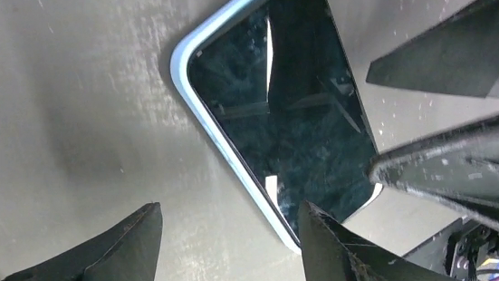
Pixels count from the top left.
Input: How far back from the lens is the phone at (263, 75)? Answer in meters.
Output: The camera is 0.157 meters from the phone at (263, 75).
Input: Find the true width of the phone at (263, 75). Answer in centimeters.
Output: About 7.9 centimeters, judging by the image.
